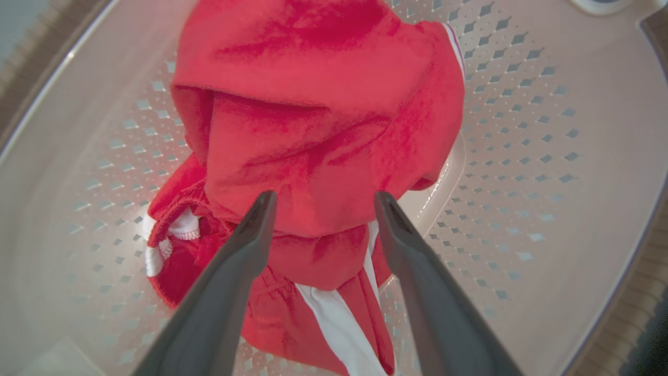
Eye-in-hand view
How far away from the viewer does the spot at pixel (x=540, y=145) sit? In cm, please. 14.8
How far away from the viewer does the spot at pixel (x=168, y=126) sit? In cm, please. 17.3
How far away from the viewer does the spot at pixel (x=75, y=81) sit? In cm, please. 11.0
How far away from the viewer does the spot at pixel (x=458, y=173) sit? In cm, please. 20.8
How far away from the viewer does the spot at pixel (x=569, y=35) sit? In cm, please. 12.2
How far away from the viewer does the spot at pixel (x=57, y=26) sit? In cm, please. 9.3
